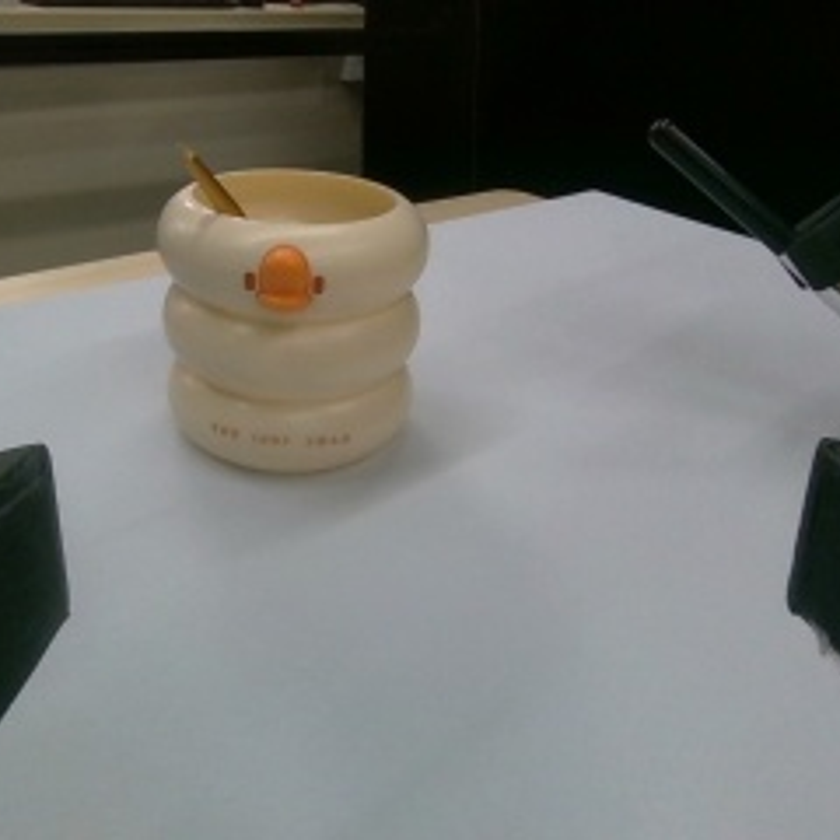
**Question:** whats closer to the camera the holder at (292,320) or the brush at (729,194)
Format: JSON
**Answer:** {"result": "holder"}

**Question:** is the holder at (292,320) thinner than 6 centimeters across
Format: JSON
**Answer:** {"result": false}

